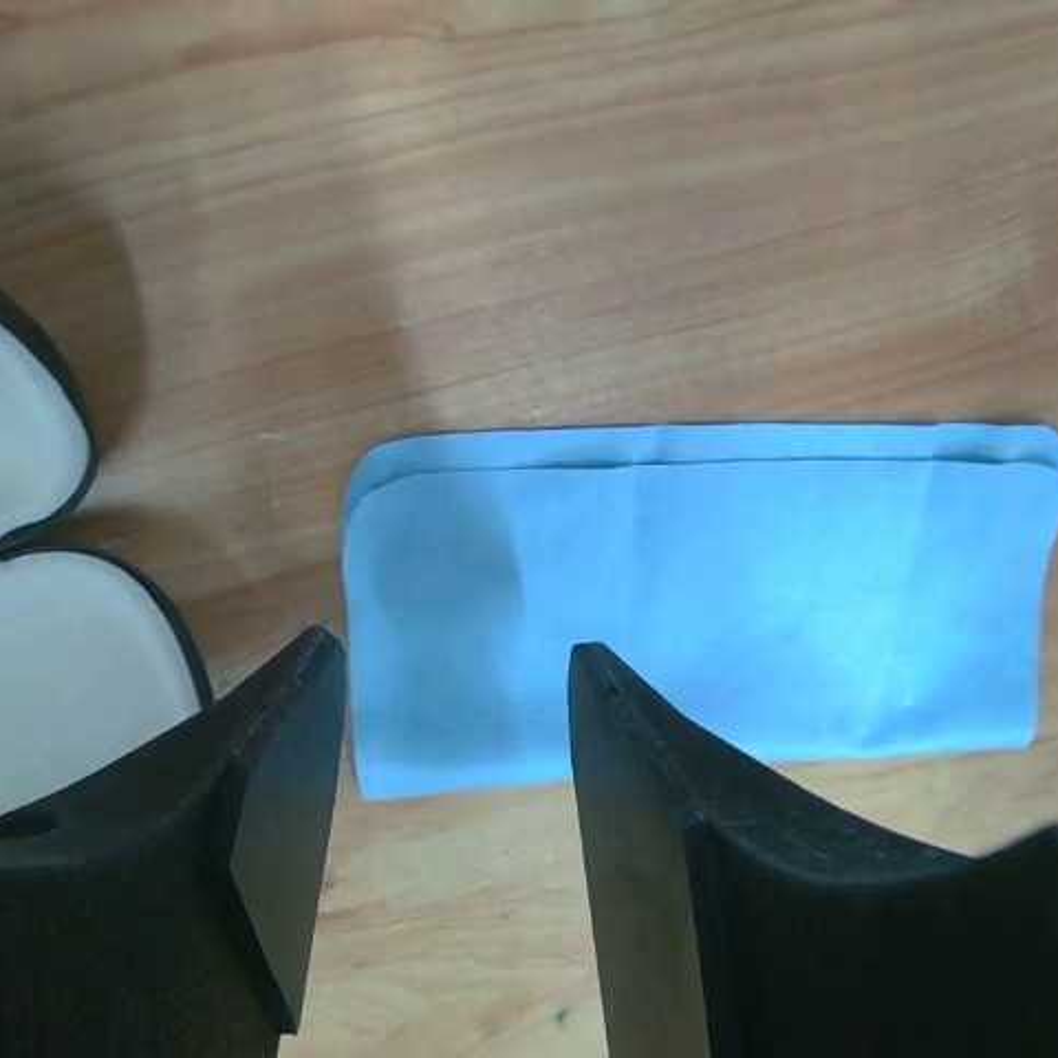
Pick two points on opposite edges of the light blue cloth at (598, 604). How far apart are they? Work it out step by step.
Physical size ≈ 13.9 cm
Edge pixels: (349, 620), (1042, 577)
Size in pixels = √((1042 - 349)² + (620 - 577)²) = 694 px
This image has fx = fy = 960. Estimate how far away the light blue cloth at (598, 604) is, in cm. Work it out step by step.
Depth = focal length · physical size / size in pixels = 960 · 13.9 / 694 = 19.2 cm
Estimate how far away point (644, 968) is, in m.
0.088
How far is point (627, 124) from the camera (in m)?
0.153
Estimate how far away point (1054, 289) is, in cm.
17.4
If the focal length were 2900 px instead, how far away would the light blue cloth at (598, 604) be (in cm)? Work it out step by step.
Depth = focal length · physical size / size in pixels = 2900 · 13.9 / 694 = 58.1 cm
